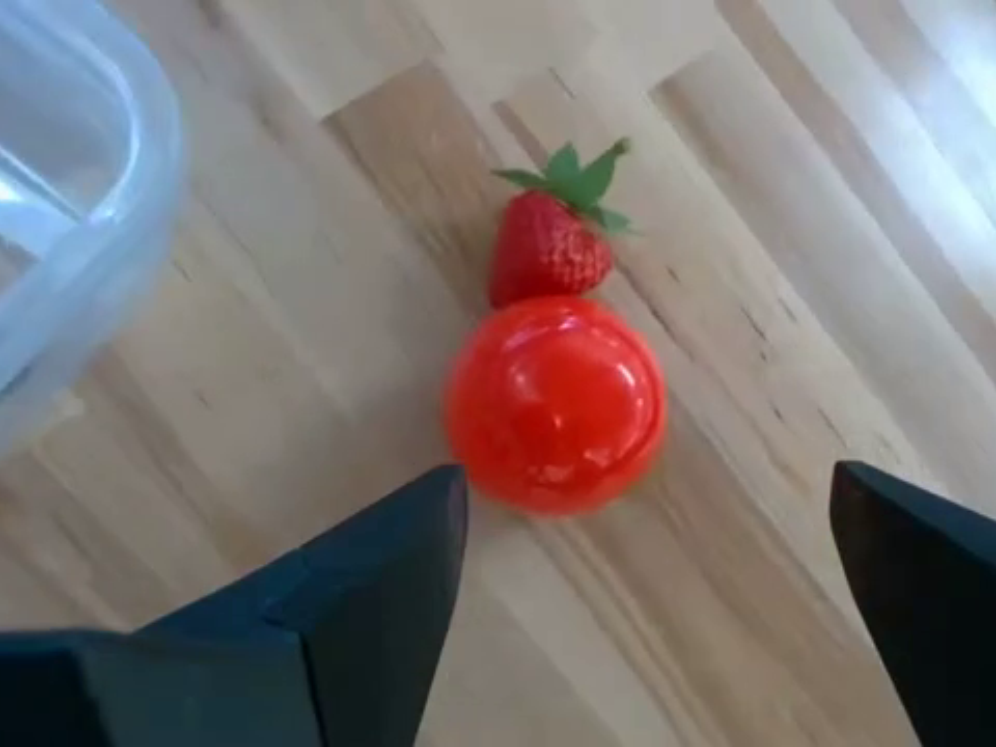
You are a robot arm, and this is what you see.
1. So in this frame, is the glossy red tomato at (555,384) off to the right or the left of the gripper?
Left
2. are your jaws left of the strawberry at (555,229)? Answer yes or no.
No
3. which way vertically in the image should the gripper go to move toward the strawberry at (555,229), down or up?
Up
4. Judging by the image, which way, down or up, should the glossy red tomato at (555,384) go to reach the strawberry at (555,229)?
Up
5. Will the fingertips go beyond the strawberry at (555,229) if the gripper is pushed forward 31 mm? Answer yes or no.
No
